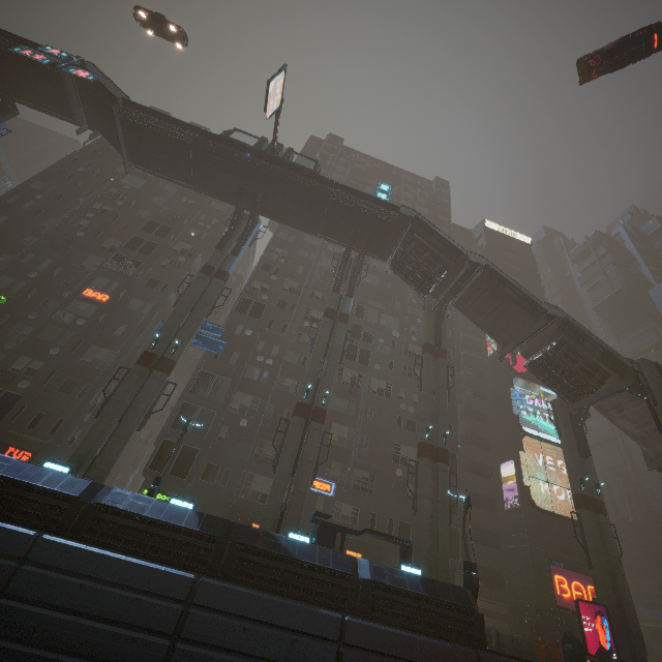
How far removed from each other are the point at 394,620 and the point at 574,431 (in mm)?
22627

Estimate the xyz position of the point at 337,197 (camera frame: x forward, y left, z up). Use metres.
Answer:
(27.88, -0.57, 11.28)

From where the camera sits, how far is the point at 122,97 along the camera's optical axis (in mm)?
26172

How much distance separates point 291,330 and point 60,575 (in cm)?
2481

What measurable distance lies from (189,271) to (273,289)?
9.84m

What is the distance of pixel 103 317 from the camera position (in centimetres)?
2916

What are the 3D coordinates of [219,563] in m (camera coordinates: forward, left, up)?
(13.54, 4.55, -9.50)

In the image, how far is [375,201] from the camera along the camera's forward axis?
28.3m

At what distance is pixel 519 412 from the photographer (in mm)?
35000

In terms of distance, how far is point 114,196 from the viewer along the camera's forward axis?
36625 mm

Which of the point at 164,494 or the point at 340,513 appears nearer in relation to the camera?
the point at 164,494

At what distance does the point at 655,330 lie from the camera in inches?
2136

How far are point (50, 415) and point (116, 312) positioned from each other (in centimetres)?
992

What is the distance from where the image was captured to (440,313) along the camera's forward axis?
30.5 meters

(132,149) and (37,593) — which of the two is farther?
(132,149)

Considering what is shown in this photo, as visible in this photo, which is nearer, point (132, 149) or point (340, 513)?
point (340, 513)

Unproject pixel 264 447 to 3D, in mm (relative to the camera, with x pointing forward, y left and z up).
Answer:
(27875, 5619, -9800)

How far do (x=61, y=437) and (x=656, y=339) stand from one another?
78132 millimetres

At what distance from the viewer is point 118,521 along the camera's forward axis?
13.4 m

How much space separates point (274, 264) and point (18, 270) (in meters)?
22.4

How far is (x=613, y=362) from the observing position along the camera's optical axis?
24875 millimetres

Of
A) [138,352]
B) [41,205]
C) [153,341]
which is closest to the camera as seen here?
[153,341]

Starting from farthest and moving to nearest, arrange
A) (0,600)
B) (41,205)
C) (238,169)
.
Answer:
(41,205), (238,169), (0,600)
